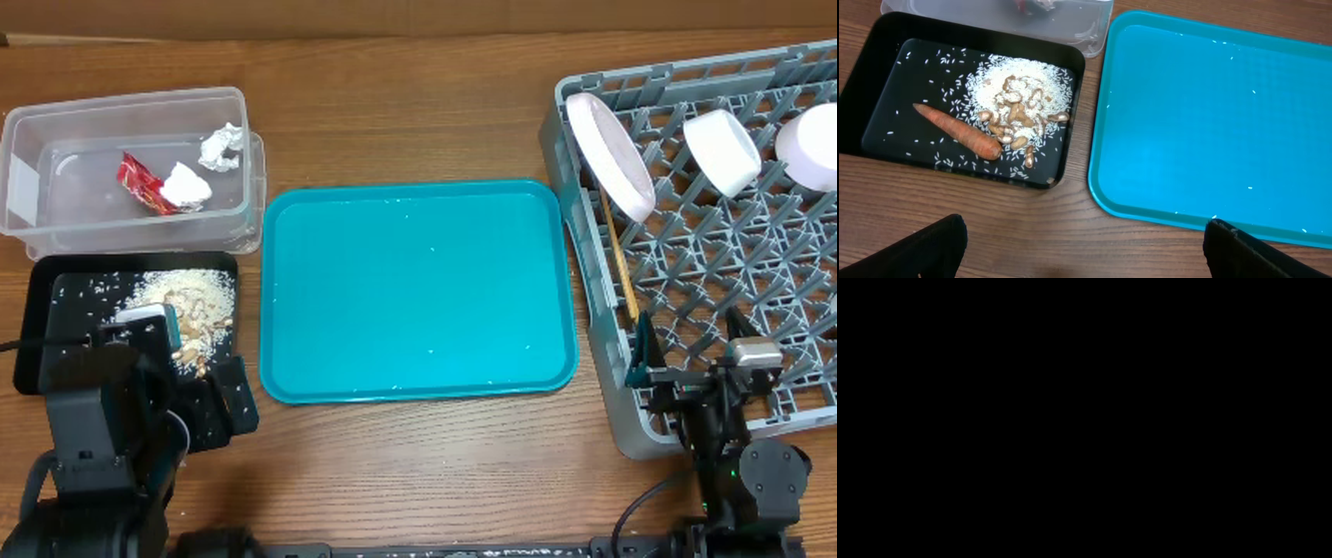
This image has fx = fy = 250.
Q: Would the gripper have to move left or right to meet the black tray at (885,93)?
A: left
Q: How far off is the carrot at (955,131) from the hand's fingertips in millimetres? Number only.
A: 262
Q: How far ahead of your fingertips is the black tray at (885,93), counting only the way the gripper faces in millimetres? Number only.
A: 249
